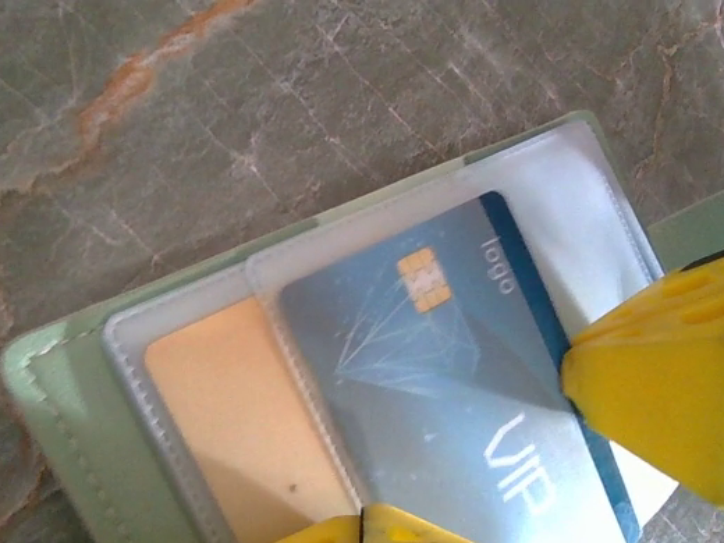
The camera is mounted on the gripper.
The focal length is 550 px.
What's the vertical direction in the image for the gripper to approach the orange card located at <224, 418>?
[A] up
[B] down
A
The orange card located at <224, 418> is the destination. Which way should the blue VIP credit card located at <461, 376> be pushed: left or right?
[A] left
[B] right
A
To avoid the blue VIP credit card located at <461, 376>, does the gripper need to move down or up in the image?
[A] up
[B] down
B
